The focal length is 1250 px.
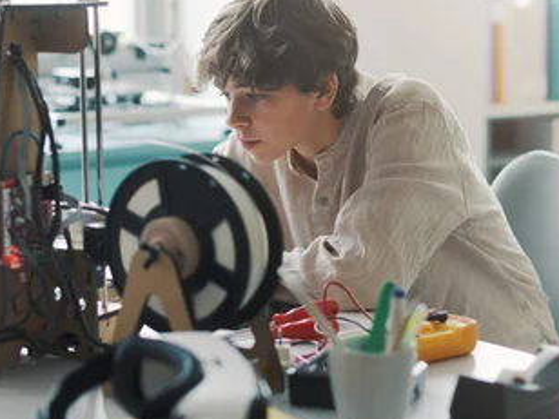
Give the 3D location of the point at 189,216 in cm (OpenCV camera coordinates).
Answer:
(-9, 1, 126)

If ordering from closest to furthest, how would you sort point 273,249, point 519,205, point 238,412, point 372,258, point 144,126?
point 238,412
point 273,249
point 372,258
point 519,205
point 144,126

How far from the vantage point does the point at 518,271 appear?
6.24ft

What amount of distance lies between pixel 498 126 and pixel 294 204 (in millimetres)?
2013

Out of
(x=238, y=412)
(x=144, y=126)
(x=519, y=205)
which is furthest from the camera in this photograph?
(x=144, y=126)

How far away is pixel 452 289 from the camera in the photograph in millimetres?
1870

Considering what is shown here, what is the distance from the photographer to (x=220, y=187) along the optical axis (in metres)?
1.24

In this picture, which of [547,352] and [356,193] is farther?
[356,193]

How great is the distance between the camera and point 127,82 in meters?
3.77

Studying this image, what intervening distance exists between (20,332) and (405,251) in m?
0.56

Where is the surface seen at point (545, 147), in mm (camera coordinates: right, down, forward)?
(788, -184, 3784)

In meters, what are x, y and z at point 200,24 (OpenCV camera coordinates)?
(-0.24, -0.57, 3.81)

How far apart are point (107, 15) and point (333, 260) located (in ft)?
7.81

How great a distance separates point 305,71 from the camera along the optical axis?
1.80 m

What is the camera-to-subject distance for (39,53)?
146cm

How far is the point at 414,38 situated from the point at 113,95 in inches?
34.7

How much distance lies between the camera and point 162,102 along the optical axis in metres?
3.27

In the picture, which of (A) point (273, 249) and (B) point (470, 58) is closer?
(A) point (273, 249)

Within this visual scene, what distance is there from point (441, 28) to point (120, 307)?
7.93 ft

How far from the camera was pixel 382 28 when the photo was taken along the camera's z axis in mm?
3464

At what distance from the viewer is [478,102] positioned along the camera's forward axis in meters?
3.60

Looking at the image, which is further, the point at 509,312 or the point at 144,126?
the point at 144,126

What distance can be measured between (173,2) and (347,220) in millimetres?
2126
